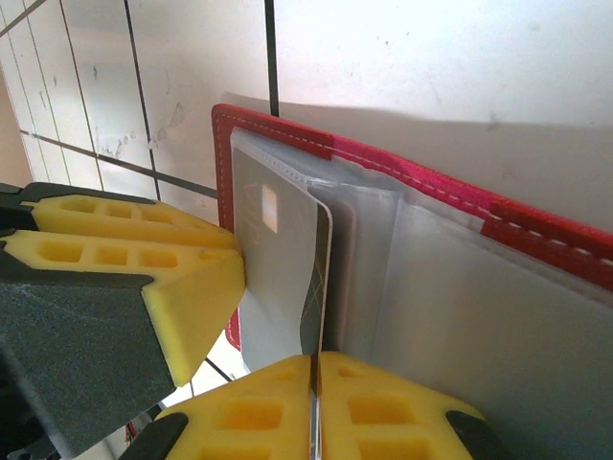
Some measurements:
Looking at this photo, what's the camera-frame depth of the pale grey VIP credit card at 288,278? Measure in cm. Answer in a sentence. The depth of the pale grey VIP credit card at 288,278 is 11 cm.
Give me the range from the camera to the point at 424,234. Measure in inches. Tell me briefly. The point at 424,234 sits 3 in from the camera.
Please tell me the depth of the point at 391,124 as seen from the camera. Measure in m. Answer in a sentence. The z-distance from the camera to the point at 391,124 is 0.09 m.
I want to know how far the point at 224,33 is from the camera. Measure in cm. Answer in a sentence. In camera coordinates, the point at 224,33 has a depth of 12 cm.
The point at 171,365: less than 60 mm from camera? No
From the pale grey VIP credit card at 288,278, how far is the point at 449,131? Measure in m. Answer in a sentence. The distance separating the pale grey VIP credit card at 288,278 and the point at 449,131 is roughly 0.06 m.
